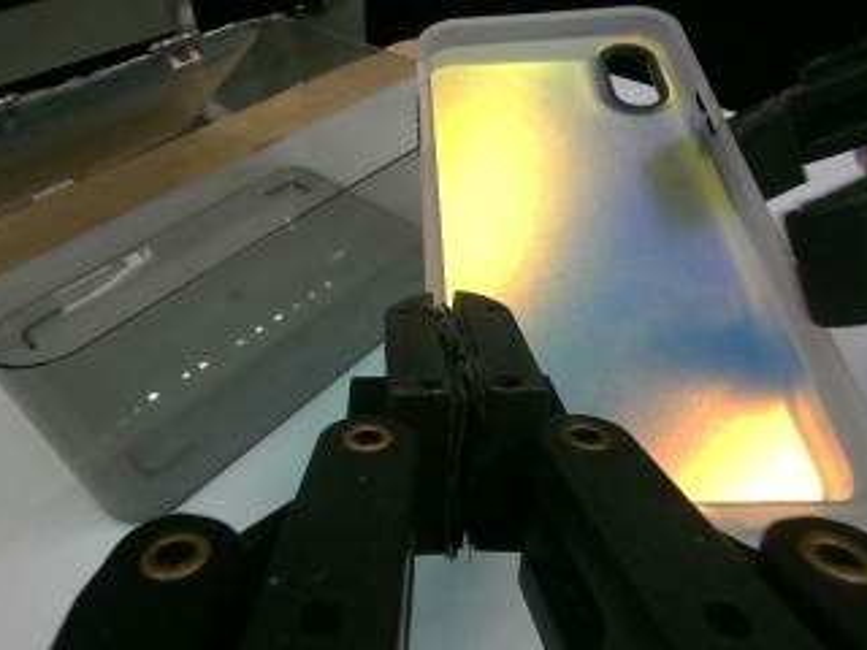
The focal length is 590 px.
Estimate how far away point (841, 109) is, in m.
0.150
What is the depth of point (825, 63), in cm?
16.2
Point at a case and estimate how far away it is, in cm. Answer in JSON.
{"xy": [150, 226], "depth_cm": 36.9}
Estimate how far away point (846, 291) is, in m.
0.104
